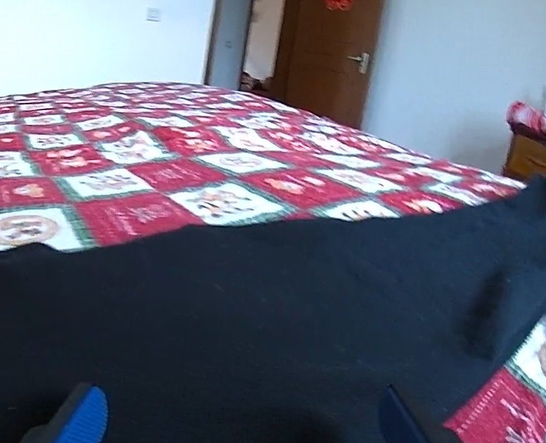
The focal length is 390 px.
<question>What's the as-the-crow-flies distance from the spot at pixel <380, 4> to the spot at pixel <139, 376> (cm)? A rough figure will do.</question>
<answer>Looks like 284cm.</answer>
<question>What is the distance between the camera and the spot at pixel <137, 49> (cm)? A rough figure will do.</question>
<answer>222cm or so.</answer>
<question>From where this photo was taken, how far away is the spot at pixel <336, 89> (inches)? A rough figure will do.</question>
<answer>Looks like 108in.</answer>
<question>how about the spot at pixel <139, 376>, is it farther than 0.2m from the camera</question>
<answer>No</answer>
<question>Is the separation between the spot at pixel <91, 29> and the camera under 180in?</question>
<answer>Yes</answer>
